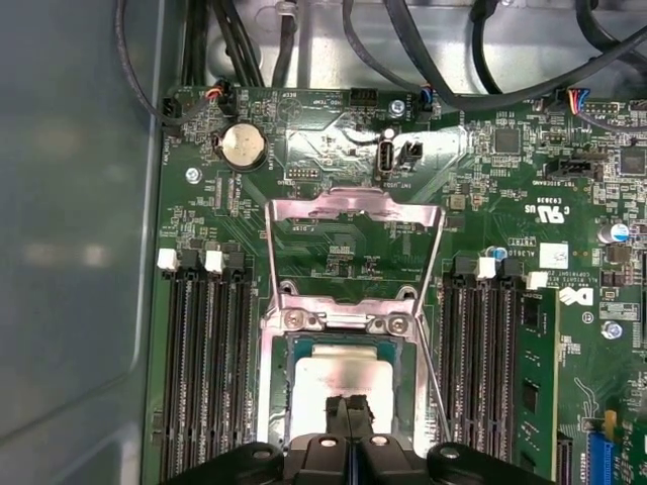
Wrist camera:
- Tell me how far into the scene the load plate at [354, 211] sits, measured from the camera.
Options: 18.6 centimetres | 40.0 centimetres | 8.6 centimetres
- 18.6 centimetres
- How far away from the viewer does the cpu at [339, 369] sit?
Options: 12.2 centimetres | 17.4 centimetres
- 17.4 centimetres
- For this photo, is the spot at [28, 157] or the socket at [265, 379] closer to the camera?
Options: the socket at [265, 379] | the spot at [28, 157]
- the spot at [28, 157]
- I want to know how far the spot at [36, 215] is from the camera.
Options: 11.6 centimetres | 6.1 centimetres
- 11.6 centimetres
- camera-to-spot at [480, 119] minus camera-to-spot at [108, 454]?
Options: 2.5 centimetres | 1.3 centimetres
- 2.5 centimetres
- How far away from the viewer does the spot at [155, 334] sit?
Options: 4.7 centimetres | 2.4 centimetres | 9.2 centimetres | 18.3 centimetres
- 18.3 centimetres
